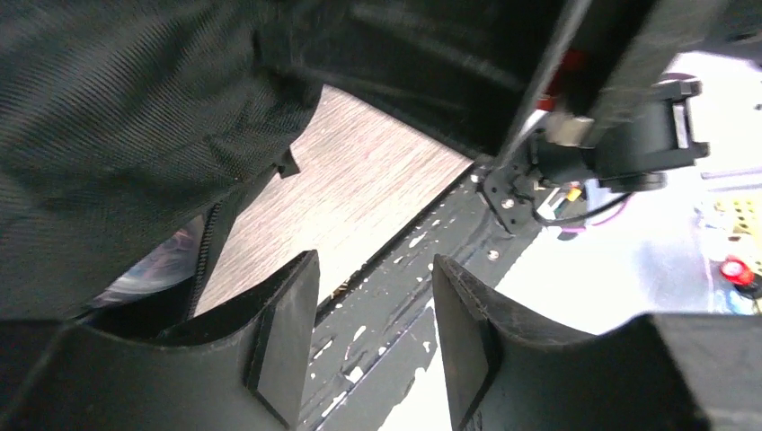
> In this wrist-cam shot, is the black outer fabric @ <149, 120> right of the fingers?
No
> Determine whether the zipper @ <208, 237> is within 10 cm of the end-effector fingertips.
Yes
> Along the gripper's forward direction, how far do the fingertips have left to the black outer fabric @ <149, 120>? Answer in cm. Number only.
0.8
